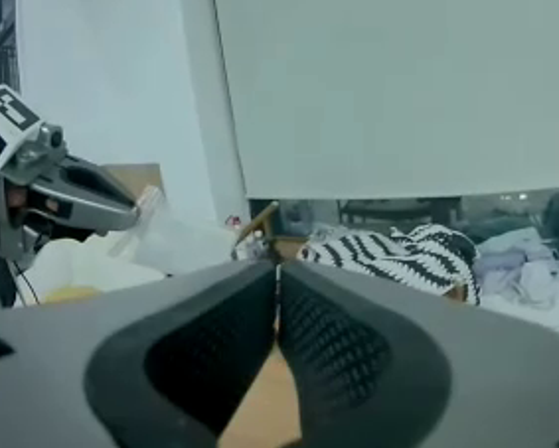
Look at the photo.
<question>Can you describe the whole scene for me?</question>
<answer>Two dark, textured gripper fingers fill the foreground, and a second grey gripper with a black-and-white marker on it comes in from the left. Behind them are a crumpled black-and-white striped cloth, a pile of pale fabric on the right and some whitish plastic-looking material on the left. A pale wall and a large plain light panel take up most of the background.</answer>
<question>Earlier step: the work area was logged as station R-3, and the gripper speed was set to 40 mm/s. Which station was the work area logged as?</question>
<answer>It was logged as station R-3.</answer>
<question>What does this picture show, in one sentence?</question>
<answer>It shows a close-up view past a gripper's dark fingers toward a cluttered area with striped cloth, pale fabric and another gripper on the left.</answer>
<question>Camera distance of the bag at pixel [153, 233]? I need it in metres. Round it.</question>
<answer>0.3 m</answer>
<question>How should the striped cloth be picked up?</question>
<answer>Pinch a raised fold of it between the fingers and lift slowly so it doesn't snag on anything nearby.</answer>
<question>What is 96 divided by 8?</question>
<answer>96 divided by 8 is 12.</answer>
